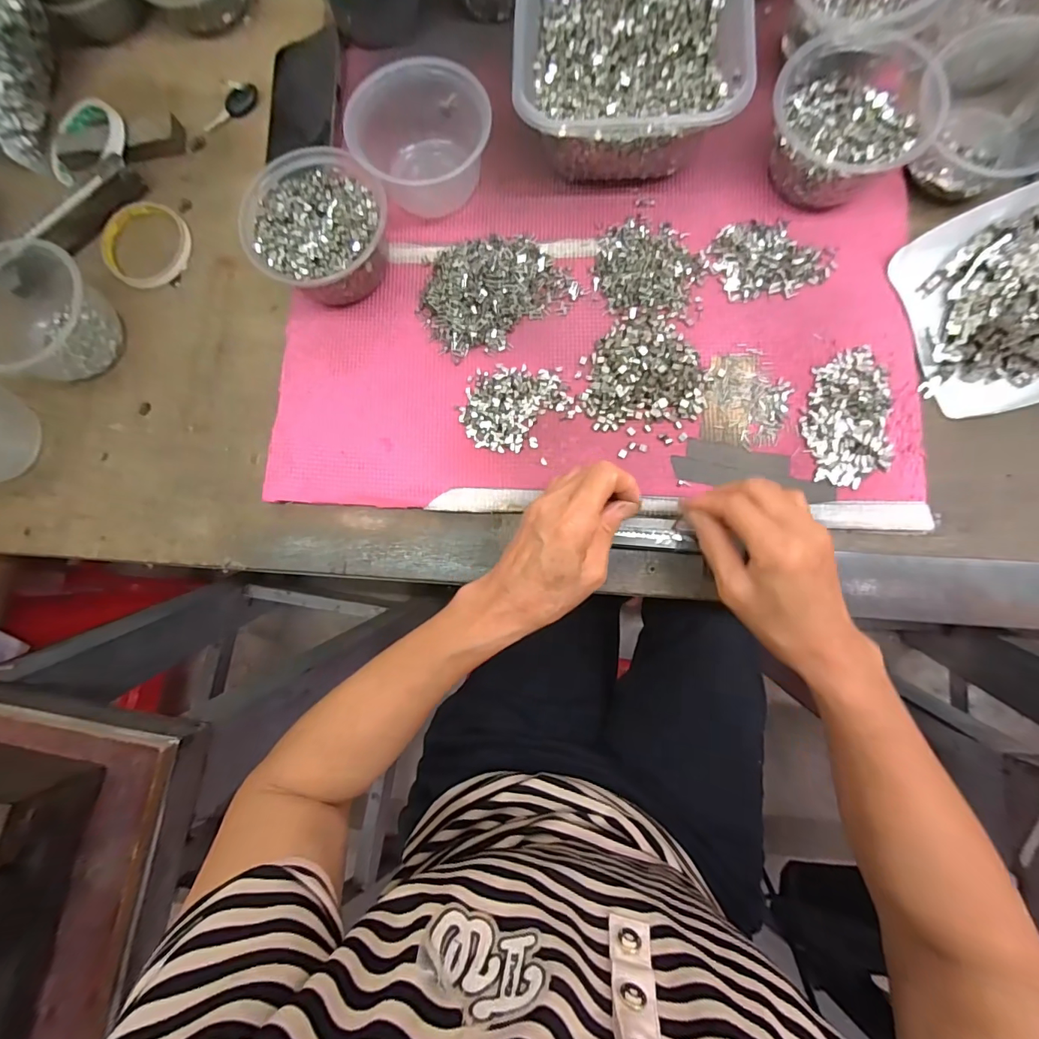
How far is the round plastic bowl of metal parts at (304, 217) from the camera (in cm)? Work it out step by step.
Opposite edges: (327, 146), (328, 307)
Actual span ≈ 13.5 cm
Span in pixels = √((328 - 327)² + (307 - 146)²) = 161 px
Focal length ≈ 460 px
Depth = focal length × actual span / span in pixels = 460 × 13.5 / 161 = 38.6 cm
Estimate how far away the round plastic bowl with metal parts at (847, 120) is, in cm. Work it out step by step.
Opposite edges: (772, 115), (947, 115)
Actual span ≈ 13.7 cm
Span in pixels = 947 - 772 = 175 px
Depth = focal length × actual span / span in pixels = 460 × 13.7 / 175 = 36.0 cm
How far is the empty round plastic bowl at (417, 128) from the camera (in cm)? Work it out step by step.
Opposite edges: (425, 56), (425, 219)
Actual span ≈ 13.6 cm
Span in pixels = 219 - 56 = 163 px
Depth = focal length × actual span / span in pixels = 460 × 13.6 / 163 = 38.4 cm
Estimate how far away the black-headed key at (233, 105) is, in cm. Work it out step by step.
Opposite edges: (246, 82), (213, 132)
Actual span ≈ 5.9 cm
Span in pixels = √((246 - 213)² + (132 - 82)²) = 60 px
Depth = focal length × actual span / span in pixels = 460 × 5.9 / 60 = 45.2 cm
